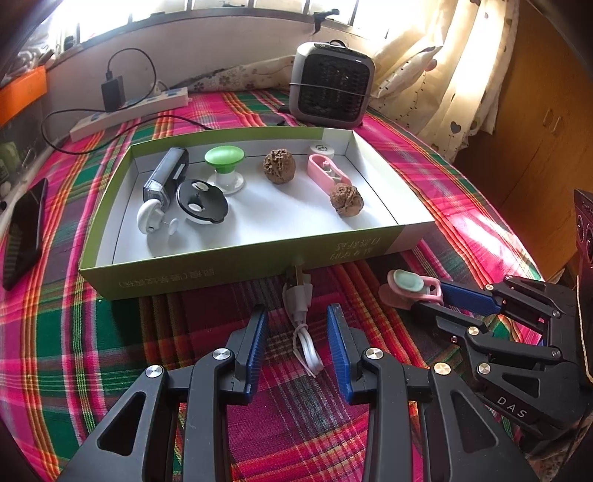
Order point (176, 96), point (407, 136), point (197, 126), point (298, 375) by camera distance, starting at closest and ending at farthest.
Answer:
point (298, 375) → point (197, 126) → point (176, 96) → point (407, 136)

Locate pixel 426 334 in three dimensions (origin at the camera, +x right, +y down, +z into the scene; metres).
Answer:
(0.091, 0.058, 0.134)

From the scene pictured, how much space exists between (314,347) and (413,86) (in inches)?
32.99

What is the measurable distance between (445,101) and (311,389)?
0.902 meters

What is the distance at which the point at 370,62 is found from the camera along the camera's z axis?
0.226 meters

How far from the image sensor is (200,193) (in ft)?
0.497

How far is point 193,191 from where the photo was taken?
0.149 m

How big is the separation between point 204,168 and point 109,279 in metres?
0.143

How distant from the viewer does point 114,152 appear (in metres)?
0.210

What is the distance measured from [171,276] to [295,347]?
78mm

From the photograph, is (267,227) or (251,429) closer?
(251,429)

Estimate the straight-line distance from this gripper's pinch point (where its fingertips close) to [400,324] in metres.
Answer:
0.072

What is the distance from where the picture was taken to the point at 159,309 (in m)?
0.117

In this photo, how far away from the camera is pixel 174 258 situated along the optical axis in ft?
0.326

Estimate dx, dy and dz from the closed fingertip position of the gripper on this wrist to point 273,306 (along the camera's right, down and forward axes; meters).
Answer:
(-0.013, -0.003, 0.002)

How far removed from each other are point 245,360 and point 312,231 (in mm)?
114

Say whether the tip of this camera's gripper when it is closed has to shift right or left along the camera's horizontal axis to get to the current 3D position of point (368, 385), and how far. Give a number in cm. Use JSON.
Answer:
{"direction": "right", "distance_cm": 2.5}

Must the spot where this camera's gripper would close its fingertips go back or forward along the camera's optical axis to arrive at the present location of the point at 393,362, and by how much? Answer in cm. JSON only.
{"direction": "back", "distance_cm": 5.9}

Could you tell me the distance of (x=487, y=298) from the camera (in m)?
0.114

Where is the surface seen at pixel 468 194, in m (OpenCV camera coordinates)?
(0.277, -0.093, 0.283)

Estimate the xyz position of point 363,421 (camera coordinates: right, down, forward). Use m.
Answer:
(0.037, 0.093, 0.097)

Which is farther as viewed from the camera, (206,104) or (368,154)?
(206,104)

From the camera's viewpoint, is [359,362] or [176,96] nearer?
[359,362]

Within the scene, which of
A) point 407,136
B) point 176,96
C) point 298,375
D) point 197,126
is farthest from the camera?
point 407,136

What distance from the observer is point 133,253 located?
0.132 m

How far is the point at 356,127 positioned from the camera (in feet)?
1.114

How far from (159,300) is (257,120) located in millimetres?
282
